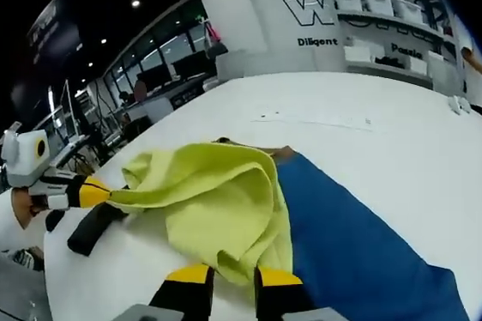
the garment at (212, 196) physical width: 10.7 centimeters
